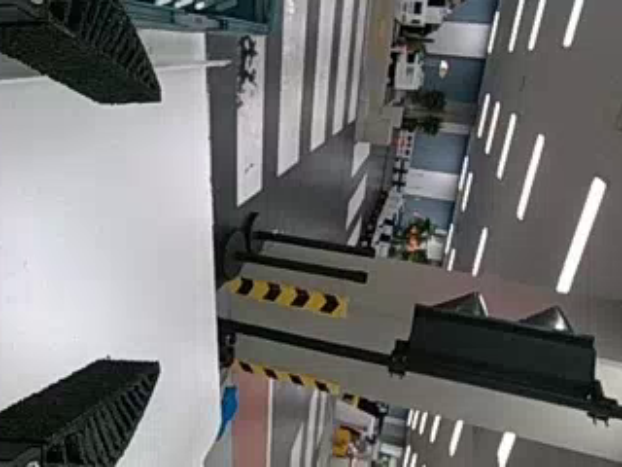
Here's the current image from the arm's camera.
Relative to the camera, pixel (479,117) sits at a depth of 12.49 metres.
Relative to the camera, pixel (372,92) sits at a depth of 6.69 metres.
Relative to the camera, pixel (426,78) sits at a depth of 13.96 metres.
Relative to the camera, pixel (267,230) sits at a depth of 3.36 metres.
